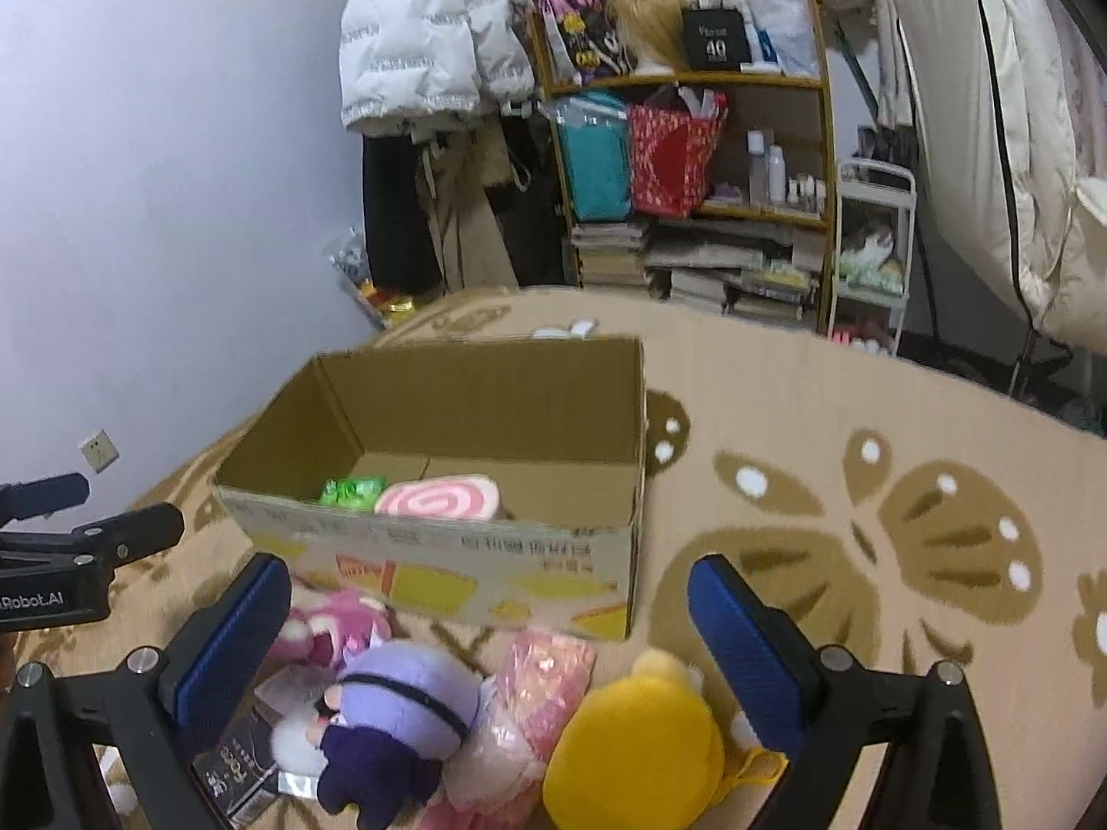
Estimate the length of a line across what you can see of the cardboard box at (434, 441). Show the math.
Real size ≈ 17.4 cm
Endpoints: (416, 611), (445, 342)
Size in the image = √((445 − 416)² + (611 − 342)²) = 271 px
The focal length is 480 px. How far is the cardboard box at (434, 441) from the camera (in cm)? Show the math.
Depth = focal length × real size / size in the image = 480 × 17.4 / 271 = 30.8 cm
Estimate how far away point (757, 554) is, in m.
0.259
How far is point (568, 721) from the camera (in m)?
0.197
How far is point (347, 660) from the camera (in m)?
0.223
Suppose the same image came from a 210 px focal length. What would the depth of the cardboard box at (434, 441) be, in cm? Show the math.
Depth = focal length × real size / size in the image = 210 × 17.4 / 271 = 13.5 cm
